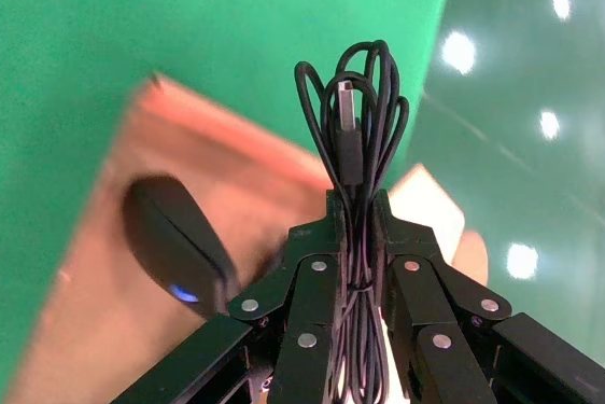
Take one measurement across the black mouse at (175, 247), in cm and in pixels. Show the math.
True size ≈ 4.8 cm
Edge pixels: (143, 268), (211, 226)
Apparent size = √((211 - 143)² + (268 - 226)²) = 80 px
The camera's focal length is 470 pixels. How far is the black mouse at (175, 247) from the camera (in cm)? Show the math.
Distance from the camera = focal length × true size / apparent size = 470 × 4.8 / 80 = 28.2 cm
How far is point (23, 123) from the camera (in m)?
0.257
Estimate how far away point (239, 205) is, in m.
0.333
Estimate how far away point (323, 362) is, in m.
0.083
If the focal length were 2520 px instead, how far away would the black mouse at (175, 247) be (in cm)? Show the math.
Distance from the camera = focal length × true size / apparent size = 2520 × 4.8 / 80 = 151.2 cm
